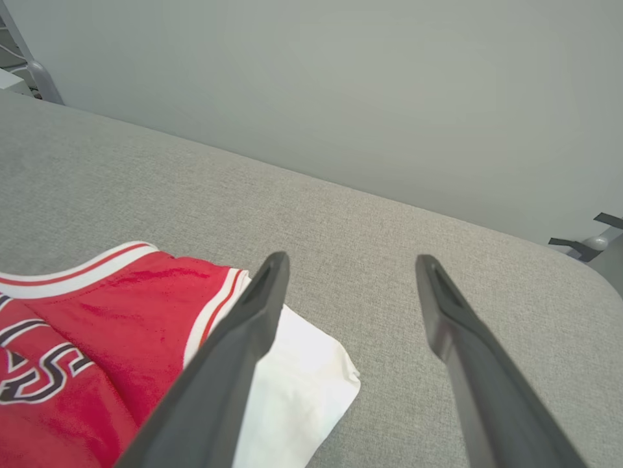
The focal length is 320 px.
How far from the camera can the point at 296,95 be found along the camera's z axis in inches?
21.08

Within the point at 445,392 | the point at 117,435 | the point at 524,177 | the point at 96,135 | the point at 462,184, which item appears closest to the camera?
the point at 117,435

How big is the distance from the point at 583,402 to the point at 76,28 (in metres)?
0.894

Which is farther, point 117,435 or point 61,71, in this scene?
point 61,71

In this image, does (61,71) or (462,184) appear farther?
(61,71)

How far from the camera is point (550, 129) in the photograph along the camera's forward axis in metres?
0.428

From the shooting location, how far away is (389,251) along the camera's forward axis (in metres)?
0.321

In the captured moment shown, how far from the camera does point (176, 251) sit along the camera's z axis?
0.963 feet

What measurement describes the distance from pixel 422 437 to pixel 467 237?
220 millimetres

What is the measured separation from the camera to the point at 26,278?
255 mm

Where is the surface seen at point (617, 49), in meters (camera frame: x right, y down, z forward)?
(0.360, -0.219, 0.330)

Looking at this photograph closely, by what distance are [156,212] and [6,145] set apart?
199 millimetres

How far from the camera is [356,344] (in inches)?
10.06

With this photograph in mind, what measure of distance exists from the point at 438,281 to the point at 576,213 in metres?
0.603

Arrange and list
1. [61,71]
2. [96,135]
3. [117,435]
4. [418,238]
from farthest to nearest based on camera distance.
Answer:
[61,71], [96,135], [418,238], [117,435]

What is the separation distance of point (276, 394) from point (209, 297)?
8.6cm

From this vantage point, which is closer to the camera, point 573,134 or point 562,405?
point 562,405

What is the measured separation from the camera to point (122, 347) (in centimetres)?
22.1

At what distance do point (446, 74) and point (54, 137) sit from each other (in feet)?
1.618

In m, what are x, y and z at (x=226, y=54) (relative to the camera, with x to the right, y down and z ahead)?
(-0.137, -0.288, 0.522)

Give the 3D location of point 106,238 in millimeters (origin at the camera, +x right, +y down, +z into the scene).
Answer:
(-179, 4, 294)

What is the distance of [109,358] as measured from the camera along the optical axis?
0.708 ft

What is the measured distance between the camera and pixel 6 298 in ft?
0.743
